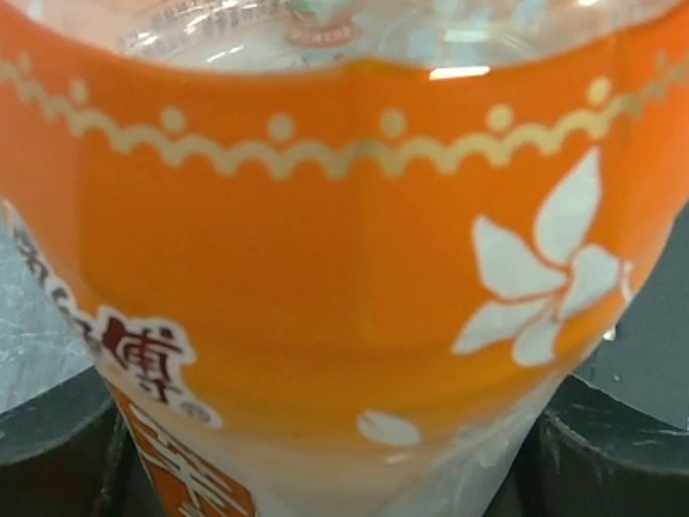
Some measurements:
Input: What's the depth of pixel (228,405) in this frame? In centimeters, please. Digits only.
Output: 6.1
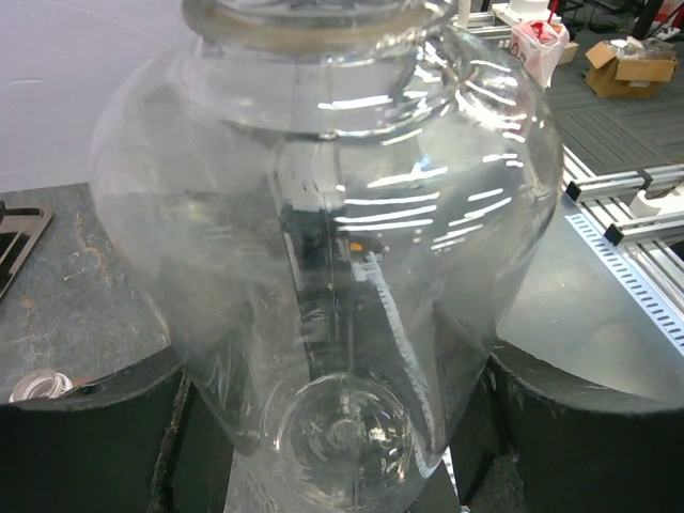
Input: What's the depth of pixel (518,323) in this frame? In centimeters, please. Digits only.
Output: 56.7
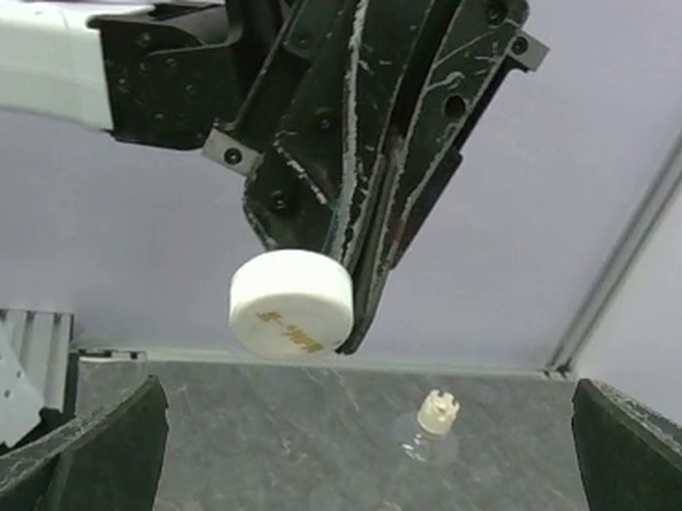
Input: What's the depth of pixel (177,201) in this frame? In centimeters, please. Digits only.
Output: 83.3
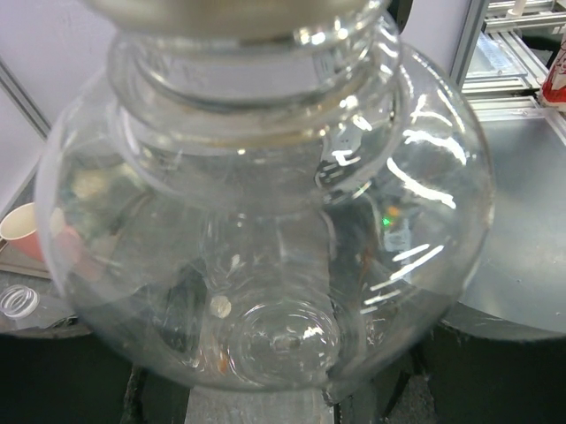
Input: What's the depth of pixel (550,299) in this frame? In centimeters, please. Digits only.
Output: 52.2
